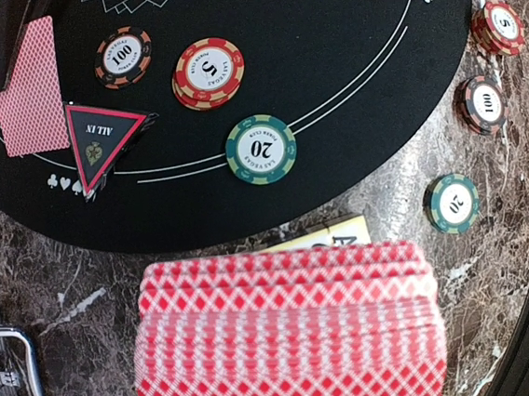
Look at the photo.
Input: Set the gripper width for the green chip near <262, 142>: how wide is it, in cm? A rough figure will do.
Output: Around 4 cm.
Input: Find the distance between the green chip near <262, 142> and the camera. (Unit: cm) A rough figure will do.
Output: Around 18 cm.
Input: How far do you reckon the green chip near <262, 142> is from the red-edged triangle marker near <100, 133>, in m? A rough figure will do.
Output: Around 0.10 m.
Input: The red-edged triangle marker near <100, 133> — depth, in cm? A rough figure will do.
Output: Around 16 cm.
